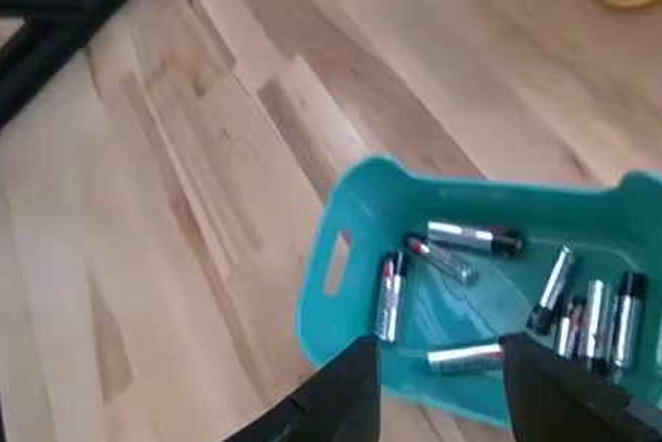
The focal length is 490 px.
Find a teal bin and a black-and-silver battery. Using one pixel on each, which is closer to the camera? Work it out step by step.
Teal bin: pixel (626, 226), depth ≈ 22.1 cm
Black-and-silver battery: pixel (493, 241), depth ≈ 25.0 cm
Compare the depths: 22.1 < 25.0
Closer to the camera: teal bin
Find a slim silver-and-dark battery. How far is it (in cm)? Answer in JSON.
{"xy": [476, 358], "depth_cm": 23.8}
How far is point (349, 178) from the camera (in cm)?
23.0
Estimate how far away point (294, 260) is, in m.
0.310
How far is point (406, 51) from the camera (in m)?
0.318
